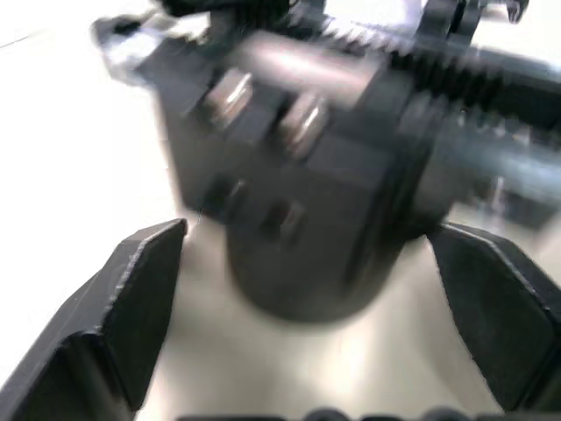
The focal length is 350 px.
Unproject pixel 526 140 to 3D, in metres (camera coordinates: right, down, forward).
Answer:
(0.044, -0.012, 0.060)

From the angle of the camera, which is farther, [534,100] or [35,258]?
[35,258]

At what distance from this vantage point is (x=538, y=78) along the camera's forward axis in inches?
2.58

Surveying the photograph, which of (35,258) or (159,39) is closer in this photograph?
(159,39)

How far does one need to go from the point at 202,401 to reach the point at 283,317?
29mm

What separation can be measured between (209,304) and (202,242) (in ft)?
0.067

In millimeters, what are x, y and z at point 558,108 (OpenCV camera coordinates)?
(55, -20, 66)

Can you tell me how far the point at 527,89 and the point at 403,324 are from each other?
0.198 ft

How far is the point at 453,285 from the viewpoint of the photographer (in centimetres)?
8.6

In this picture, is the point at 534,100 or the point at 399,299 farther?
the point at 399,299

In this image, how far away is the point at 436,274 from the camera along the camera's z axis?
0.099 meters

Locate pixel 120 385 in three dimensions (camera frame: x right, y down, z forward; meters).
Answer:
(-0.029, 0.032, 0.062)

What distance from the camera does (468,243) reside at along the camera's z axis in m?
0.080

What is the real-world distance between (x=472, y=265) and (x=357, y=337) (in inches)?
1.32

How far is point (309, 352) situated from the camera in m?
0.086

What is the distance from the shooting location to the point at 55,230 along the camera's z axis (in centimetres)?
10.4

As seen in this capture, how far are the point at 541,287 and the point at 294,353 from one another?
0.055 meters

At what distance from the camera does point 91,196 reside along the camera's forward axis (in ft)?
0.369

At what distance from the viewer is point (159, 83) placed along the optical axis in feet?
0.202

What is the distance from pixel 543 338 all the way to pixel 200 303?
0.247ft

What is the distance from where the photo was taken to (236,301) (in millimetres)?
94
